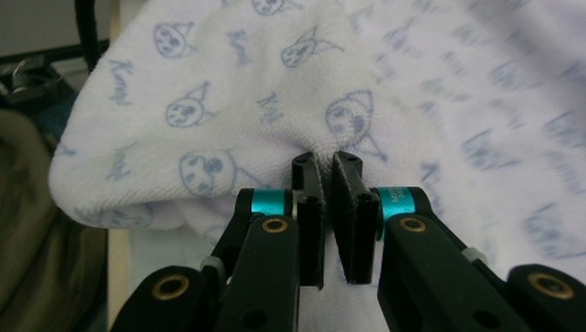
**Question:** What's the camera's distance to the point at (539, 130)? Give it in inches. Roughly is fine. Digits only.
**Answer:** 7

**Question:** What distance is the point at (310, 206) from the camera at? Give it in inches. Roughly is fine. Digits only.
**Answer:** 3

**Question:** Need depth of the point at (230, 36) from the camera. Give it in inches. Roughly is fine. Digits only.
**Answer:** 7

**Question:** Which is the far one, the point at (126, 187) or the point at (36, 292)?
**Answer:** point at (36, 292)

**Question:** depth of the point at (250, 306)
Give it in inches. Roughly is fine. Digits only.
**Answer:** 2

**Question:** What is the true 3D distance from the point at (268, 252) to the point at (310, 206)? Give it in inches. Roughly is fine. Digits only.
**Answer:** 1

